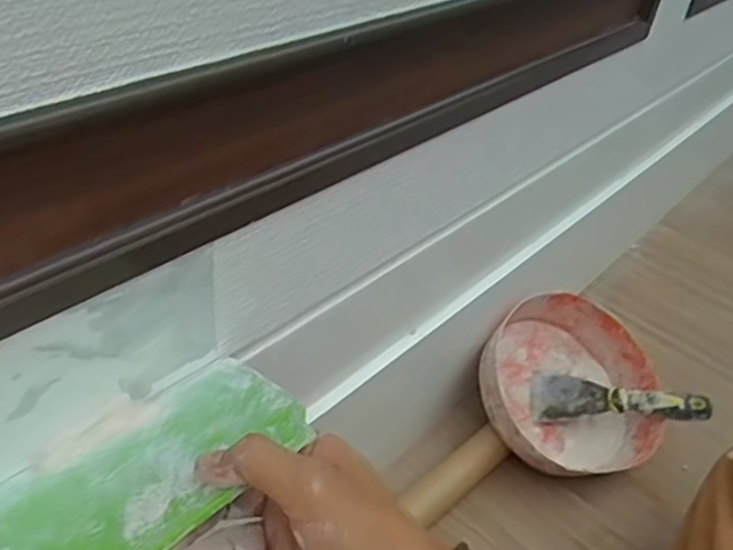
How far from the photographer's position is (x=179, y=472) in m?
0.318

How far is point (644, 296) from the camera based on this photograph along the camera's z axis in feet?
3.425

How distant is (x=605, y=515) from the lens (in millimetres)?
719

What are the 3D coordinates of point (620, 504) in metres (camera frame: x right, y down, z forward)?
(0.278, 0.251, 0.731)

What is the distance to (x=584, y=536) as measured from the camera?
0.697 metres

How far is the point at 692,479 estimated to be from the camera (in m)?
0.779

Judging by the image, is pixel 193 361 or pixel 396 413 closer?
pixel 193 361

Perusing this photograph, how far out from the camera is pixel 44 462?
1.176ft

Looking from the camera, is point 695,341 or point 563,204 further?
point 563,204

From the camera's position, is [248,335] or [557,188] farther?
[557,188]

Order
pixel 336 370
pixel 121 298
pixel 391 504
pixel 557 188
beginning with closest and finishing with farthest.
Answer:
pixel 391 504
pixel 121 298
pixel 336 370
pixel 557 188

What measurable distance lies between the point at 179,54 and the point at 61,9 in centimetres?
5.6

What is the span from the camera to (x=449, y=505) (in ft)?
2.325

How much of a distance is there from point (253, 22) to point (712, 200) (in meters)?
1.191

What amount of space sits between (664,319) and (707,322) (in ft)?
0.213

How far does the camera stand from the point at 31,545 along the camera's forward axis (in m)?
0.294

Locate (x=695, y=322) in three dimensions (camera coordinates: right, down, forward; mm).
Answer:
(493, 72, 996)

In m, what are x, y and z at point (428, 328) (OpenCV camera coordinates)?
(0.061, 0.052, 0.656)

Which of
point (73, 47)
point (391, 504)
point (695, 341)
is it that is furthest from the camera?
point (695, 341)

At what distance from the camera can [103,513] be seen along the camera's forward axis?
30.2cm

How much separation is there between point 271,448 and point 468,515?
470 millimetres

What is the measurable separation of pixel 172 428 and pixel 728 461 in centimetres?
48.8

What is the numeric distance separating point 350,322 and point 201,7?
0.554m
